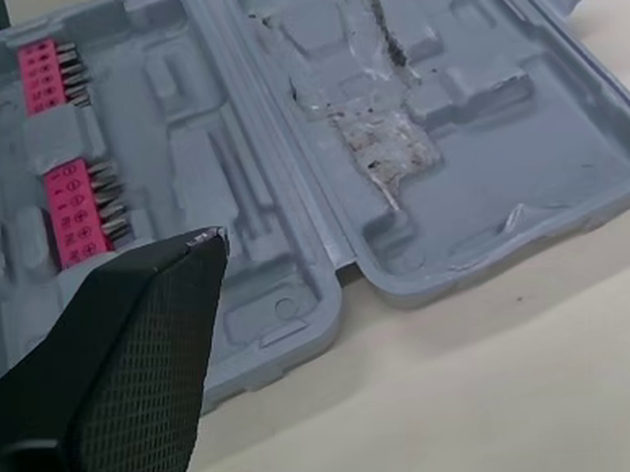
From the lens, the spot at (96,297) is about 0.08 meters away.
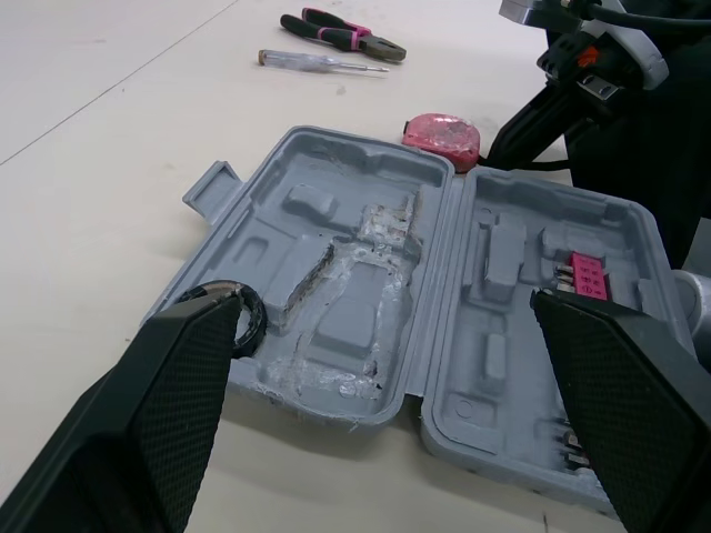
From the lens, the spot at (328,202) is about 0.26 meters away.
